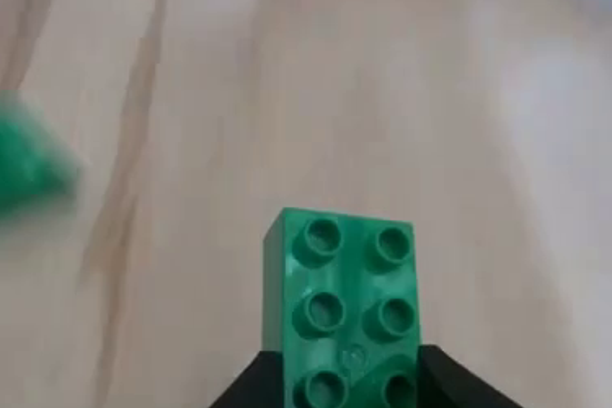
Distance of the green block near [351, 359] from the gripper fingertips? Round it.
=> 0.01 m
